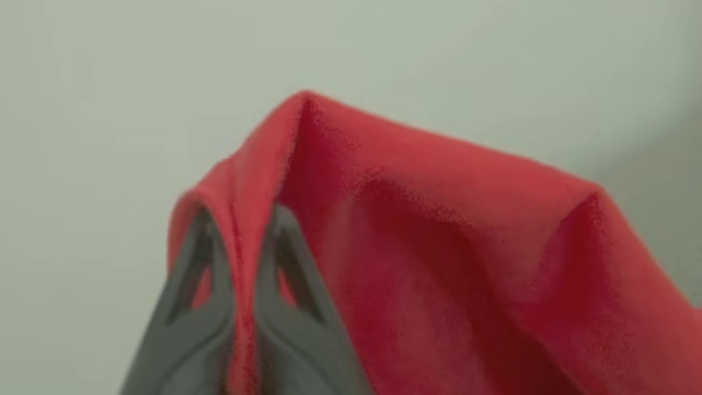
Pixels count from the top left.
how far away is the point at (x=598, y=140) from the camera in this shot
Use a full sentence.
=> The distance between the lens and the point at (x=598, y=140) is 1.159 meters.
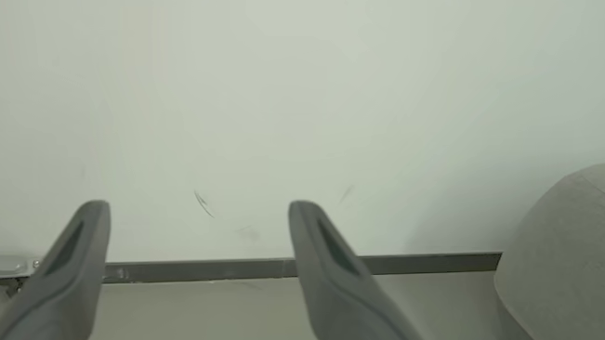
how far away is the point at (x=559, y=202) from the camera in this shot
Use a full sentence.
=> The distance between the lens and the point at (x=559, y=202) is 0.709 meters.
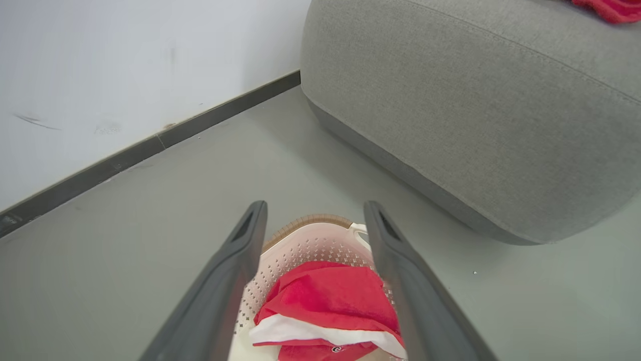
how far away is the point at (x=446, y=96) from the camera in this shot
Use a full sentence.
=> The distance between the lens and the point at (x=446, y=96) is 0.336 meters.
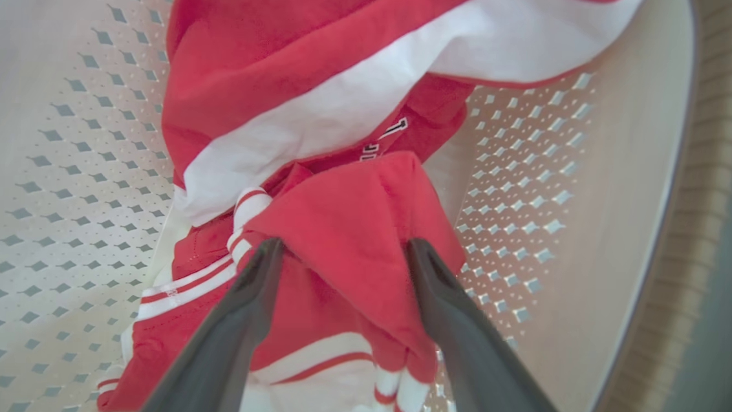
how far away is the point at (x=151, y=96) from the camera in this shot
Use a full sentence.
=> The distance between the lens and the point at (x=151, y=96) is 0.193 meters.
